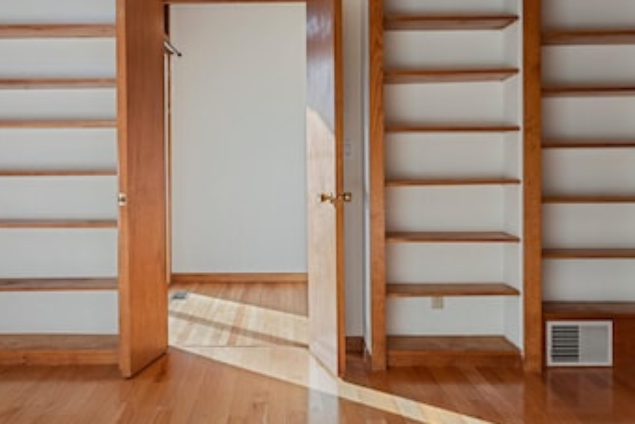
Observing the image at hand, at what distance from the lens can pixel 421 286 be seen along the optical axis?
13.6ft

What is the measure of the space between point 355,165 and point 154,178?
3.90ft

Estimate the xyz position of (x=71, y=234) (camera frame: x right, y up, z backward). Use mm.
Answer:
(-1468, -133, -4199)

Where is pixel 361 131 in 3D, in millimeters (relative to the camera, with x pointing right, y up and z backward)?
(254, 475, -4222)

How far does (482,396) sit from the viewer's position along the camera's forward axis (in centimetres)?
354

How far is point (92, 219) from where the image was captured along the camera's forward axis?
13.6 ft

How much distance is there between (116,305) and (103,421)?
4.01ft

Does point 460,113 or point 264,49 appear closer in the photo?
point 460,113

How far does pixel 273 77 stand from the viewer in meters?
6.72

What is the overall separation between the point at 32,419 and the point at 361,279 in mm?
1983

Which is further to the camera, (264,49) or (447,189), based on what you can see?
(264,49)

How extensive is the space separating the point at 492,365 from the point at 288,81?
363 centimetres

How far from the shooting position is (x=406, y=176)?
419cm

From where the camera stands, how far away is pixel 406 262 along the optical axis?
4.23 m

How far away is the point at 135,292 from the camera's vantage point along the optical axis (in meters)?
3.83

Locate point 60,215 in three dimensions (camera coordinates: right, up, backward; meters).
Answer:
(-1.53, -0.02, -4.18)

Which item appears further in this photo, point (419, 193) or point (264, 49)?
point (264, 49)

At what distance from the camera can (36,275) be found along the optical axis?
4192mm

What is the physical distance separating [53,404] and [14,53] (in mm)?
2058

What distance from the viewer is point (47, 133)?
13.5 ft

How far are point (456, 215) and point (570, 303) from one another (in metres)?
0.81
